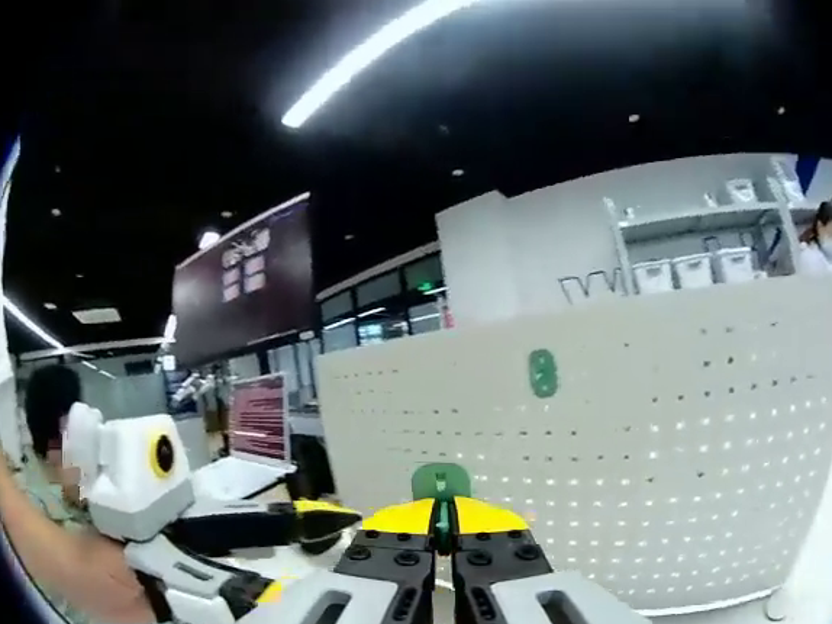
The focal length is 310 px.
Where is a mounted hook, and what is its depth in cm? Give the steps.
Position in the image: (544, 373)
Endpoints: (540, 348), (546, 397)
Apparent span = √((546 - 540)² + (397 - 348)²) = 49 px
True span ≈ 4.6 cm
Depth = focal length · true span / apparent span = 310 · 4.6 / 49 = 29.1 cm
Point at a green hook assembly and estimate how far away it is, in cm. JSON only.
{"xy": [441, 483], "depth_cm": 12.4}
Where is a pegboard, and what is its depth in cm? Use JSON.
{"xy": [609, 449], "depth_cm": 24.2}
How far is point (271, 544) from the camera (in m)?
0.16
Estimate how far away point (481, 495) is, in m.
0.32
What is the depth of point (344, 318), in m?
4.87
